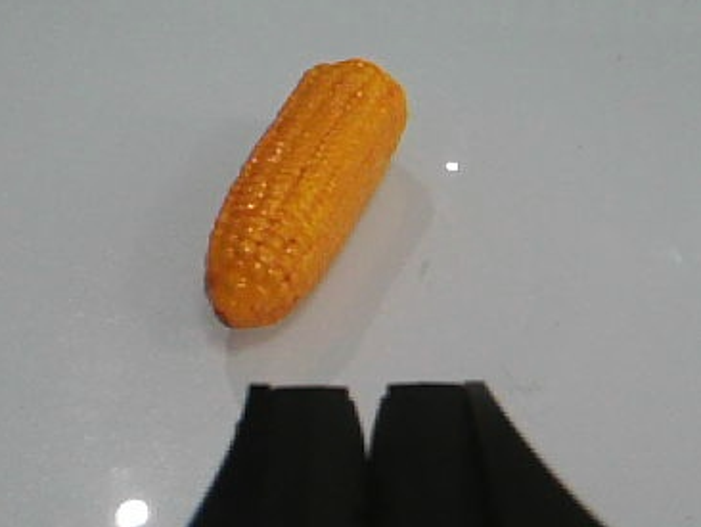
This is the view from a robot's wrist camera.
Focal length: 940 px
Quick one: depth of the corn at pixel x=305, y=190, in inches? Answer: 12.7 in
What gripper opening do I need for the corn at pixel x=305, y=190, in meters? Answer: 0.046 m
